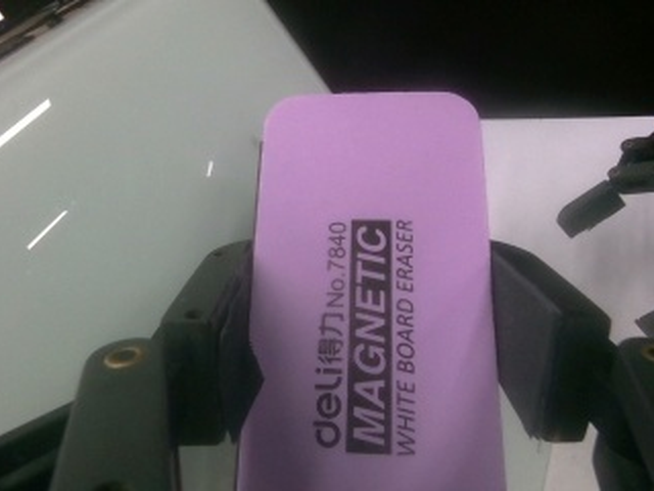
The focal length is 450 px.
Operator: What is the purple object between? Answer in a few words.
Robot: Black gripper fingers
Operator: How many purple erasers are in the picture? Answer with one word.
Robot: One
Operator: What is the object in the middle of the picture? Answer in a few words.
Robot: A magnetic whiteboard eraser
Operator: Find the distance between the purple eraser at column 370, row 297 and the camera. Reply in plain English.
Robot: It's about 8.2 cm away.
